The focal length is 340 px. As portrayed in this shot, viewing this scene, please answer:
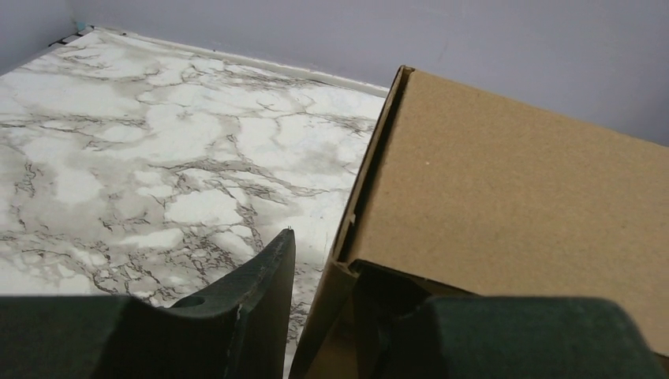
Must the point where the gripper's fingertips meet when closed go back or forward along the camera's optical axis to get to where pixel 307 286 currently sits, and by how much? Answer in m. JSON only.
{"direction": "forward", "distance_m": 0.094}

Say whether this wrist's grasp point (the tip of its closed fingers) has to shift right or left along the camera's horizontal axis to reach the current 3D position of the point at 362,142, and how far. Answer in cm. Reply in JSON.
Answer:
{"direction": "right", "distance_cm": 3.4}

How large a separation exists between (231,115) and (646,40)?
0.485 metres

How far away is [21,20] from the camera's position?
0.415m

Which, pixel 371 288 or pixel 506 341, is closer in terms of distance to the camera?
pixel 506 341

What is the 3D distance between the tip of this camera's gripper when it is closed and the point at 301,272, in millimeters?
110

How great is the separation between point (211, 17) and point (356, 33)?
201 millimetres

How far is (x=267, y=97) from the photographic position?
40.8 centimetres

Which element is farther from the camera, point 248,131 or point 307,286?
point 248,131

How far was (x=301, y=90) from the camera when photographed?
434 mm

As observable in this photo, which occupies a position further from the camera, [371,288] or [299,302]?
[299,302]

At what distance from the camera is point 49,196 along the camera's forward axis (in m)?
0.259

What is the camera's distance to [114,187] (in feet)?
0.902

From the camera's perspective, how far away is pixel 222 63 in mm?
447

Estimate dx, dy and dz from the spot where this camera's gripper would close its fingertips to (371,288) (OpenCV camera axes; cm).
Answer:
(1.5, 0.4, -6.6)

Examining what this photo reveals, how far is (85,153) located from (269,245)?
0.266 m

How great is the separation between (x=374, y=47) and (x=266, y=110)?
0.176m

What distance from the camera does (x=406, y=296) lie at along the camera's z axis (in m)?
0.078

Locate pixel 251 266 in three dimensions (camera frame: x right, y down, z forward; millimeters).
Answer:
(-26, 22, 102)

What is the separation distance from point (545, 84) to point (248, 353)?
51.4 centimetres

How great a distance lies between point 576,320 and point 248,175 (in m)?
0.298

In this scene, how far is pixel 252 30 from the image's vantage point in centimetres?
46.6

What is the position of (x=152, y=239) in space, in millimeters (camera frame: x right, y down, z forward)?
(-135, 34, 248)

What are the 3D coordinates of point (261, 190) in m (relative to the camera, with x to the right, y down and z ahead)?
(-0.067, -0.002, 0.301)

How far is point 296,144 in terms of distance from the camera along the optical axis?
0.354 metres

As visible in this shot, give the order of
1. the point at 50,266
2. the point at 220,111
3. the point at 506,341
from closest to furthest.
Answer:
the point at 506,341 → the point at 50,266 → the point at 220,111

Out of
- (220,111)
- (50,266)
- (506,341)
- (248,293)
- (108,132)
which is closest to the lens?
(506,341)
